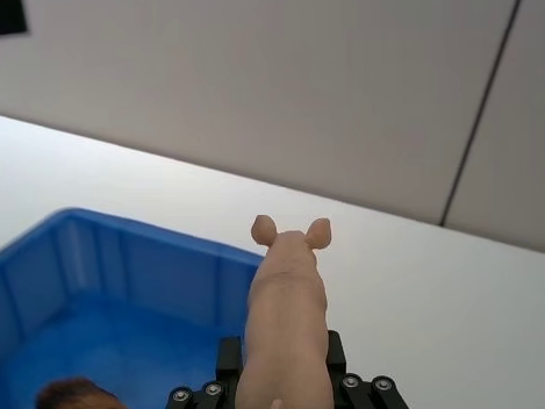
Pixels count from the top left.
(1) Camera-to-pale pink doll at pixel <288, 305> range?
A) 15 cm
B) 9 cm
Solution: A) 15 cm
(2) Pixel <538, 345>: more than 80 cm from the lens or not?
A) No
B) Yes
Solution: A) No
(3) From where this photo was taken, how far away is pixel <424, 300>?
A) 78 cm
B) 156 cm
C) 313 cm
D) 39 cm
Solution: D) 39 cm
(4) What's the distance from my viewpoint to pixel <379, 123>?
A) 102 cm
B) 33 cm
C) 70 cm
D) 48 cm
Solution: D) 48 cm
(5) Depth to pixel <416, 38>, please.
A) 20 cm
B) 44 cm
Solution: B) 44 cm
